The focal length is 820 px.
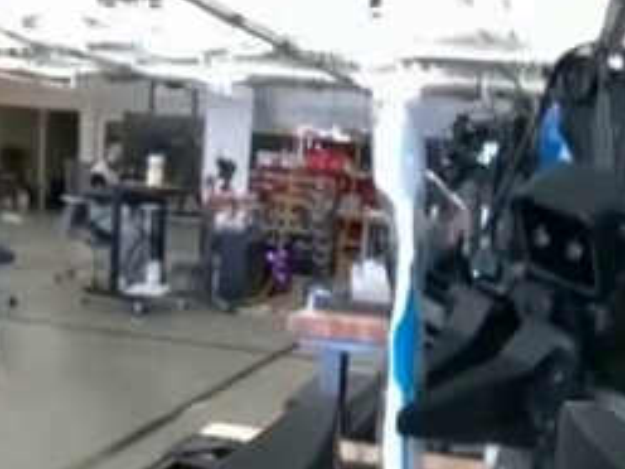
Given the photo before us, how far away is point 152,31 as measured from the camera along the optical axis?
5880mm

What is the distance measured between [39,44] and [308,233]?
7.429ft

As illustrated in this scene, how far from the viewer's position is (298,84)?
19.570ft

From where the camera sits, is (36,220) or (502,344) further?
(36,220)

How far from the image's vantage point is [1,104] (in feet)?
19.93

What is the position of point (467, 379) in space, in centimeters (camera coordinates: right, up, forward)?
(6.5, -6.1, 33.6)

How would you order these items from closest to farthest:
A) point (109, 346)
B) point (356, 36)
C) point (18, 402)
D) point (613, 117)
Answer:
point (613, 117)
point (18, 402)
point (109, 346)
point (356, 36)

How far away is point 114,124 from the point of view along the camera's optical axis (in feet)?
19.68

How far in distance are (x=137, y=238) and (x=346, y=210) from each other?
155.6cm

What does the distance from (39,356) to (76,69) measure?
2.27 metres

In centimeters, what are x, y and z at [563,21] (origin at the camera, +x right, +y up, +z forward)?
(172.4, 145.1, 559.8)

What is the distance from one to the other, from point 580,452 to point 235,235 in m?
5.96

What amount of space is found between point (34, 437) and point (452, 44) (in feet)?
12.59

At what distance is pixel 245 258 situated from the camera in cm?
608.5

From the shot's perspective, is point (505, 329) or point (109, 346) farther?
point (109, 346)

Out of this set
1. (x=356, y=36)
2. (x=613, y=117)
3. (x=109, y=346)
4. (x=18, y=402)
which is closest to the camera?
(x=613, y=117)

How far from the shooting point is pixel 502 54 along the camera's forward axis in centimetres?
573.7

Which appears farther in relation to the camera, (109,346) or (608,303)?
(109,346)

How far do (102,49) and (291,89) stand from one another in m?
1.33

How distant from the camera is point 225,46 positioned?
19.331ft

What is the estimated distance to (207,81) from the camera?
19.619 feet

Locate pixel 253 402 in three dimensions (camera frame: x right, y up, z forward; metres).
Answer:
(-0.290, -0.844, 4.082)

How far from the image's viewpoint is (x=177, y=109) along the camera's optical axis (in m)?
6.06
